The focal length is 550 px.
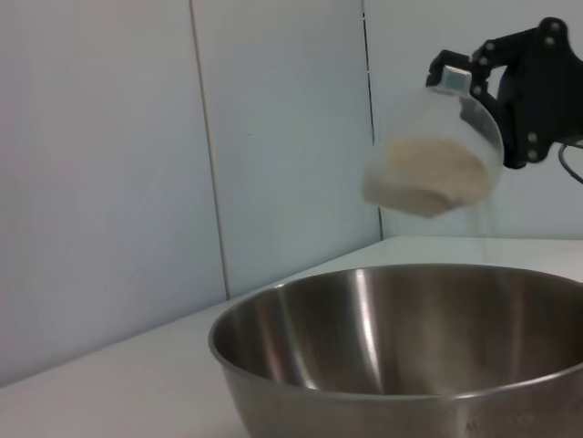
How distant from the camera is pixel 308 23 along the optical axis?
820 mm

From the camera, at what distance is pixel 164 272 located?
64.2cm

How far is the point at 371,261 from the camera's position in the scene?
810 mm

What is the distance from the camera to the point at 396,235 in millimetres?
969

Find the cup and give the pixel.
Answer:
[437,151]

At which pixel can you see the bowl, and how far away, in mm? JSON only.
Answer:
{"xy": [401, 347], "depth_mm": 388}

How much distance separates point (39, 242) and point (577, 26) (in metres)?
0.697

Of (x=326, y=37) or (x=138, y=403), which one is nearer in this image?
(x=138, y=403)

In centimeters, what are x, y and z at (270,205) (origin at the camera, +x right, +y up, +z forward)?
(-2.1, 2.2, 76.8)

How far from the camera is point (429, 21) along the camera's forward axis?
85.9 centimetres

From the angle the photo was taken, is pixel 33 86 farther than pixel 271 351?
Yes

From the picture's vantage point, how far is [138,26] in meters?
0.611

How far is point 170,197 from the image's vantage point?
2.119 feet

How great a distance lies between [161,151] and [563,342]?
46.3 centimetres

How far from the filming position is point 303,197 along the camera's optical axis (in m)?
0.820

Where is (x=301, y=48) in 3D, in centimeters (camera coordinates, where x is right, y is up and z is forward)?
(2.4, 25.1, 81.1)

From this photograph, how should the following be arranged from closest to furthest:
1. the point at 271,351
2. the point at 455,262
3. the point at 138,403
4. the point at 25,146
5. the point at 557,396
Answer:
the point at 557,396 → the point at 271,351 → the point at 138,403 → the point at 25,146 → the point at 455,262

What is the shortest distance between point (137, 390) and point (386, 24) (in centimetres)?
69.7

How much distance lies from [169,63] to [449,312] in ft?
1.422
